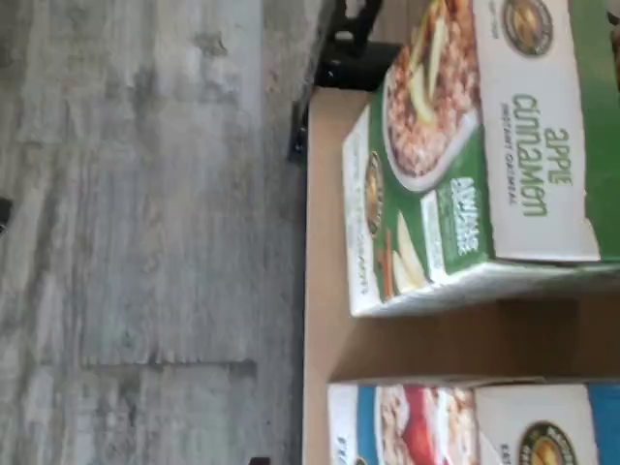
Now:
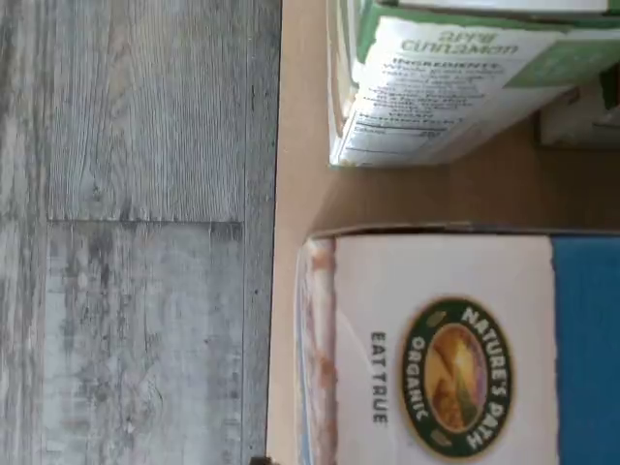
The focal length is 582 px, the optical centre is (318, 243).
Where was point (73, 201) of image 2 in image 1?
[105, 347]
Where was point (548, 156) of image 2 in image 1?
[508, 310]
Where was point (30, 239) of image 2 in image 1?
[63, 383]
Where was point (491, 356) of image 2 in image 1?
[565, 455]
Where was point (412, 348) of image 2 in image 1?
[523, 452]
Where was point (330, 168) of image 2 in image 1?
[351, 318]
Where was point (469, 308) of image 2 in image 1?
[550, 428]
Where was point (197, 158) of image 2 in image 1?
[217, 307]
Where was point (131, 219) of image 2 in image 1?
[158, 362]
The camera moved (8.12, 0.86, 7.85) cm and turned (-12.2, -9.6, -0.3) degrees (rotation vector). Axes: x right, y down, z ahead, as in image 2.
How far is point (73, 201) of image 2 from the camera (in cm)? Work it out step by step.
Match in image 1: (105, 347)
Lens distortion: small
Corrected for the turn = (105, 347) rotated by (12.2, 9.6, 0.3) degrees = (212, 219)
Shift in x = 212 − 73 = 139 px
Pixels from centre = 212 − 318 = -106 px
Depth = (focal length × move right − pixels from centre × move ahead) / shift = (582 × 8.12 − (-106) × 7.85) / 139 = (4725.84 − (-832.1)) / 139 = 5557.94 / 139 = 40.0 cm
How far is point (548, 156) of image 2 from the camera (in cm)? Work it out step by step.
Match in image 1: (508, 310)
Lens distortion: small
Corrected for the turn = (508, 310) rotated by (12.2, 9.6, 0.3) degrees = (623, 187)
Shift in x = 623 − 548 = 75 px
Pixels from centre = 623 − 318 = 305 px
Depth = (focal length × move right − pixels from centre × move ahead) / shift = (582 × 8.12 − 305 × 7.85) / 75 = (4725.84 − 2394.25) / 75 = 2331.59 / 75 = 31.1 cm
